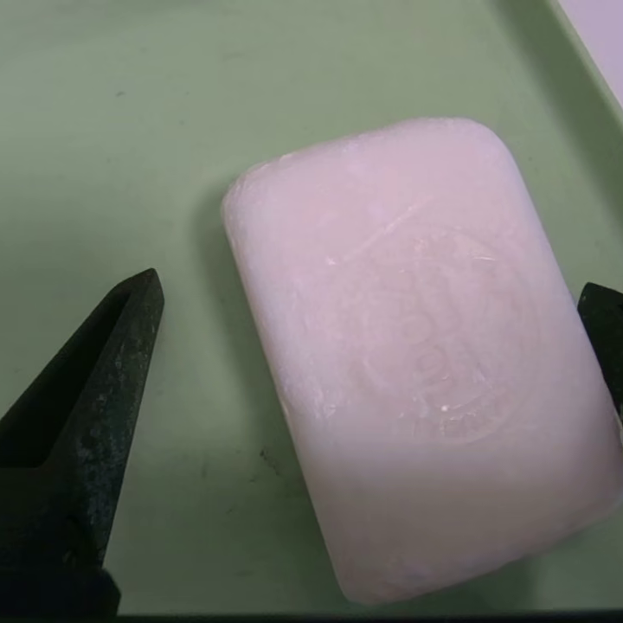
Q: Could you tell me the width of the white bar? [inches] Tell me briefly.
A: Approximately 2.3 inches.
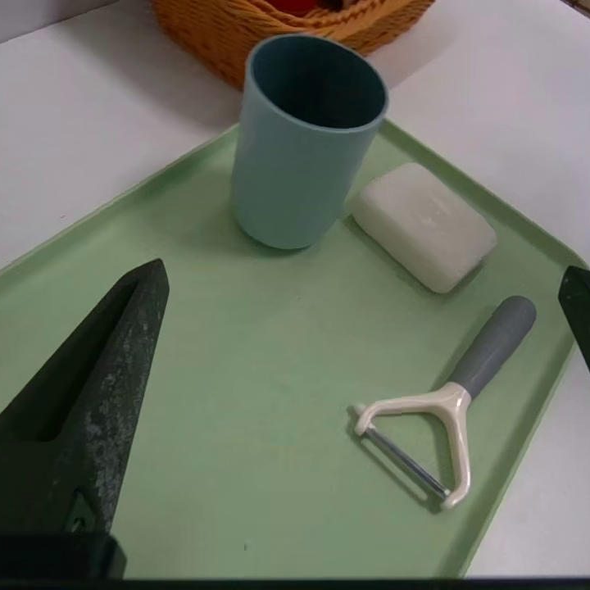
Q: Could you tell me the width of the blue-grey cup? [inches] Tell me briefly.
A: Approximately 2.6 inches.
